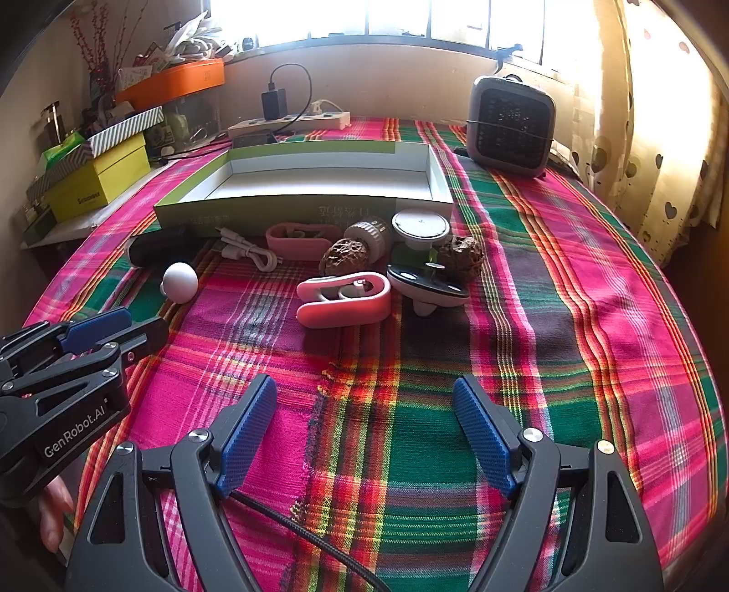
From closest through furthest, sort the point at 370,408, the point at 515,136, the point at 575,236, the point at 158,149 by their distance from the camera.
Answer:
the point at 370,408
the point at 575,236
the point at 515,136
the point at 158,149

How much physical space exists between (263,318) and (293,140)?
38.1 centimetres

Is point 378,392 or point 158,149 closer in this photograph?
point 378,392

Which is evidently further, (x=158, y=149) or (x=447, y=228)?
(x=158, y=149)

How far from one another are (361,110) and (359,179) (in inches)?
17.11

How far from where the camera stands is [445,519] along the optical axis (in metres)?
0.080

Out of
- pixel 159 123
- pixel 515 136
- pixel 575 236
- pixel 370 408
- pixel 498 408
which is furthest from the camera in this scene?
pixel 159 123

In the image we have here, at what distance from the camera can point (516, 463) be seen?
62 millimetres

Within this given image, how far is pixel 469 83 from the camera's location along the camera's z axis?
454 mm

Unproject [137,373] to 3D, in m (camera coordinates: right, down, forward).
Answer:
(-0.130, 0.039, 0.120)

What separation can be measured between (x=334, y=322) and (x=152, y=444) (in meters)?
0.114

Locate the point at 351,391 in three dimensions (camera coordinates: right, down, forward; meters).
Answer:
(-0.005, 0.038, 0.120)

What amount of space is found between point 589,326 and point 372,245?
152mm

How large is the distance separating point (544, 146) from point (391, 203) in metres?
0.270

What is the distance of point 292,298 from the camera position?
0.517ft

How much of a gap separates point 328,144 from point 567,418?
32.0 cm

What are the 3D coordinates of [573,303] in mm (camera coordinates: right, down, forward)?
(143, -1, 151)

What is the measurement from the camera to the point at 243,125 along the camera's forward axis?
458 millimetres

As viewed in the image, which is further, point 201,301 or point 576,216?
point 576,216

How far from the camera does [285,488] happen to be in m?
0.090

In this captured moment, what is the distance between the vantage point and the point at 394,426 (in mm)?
109

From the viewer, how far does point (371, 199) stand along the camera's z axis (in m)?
0.173

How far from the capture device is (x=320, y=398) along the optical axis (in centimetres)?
11.7
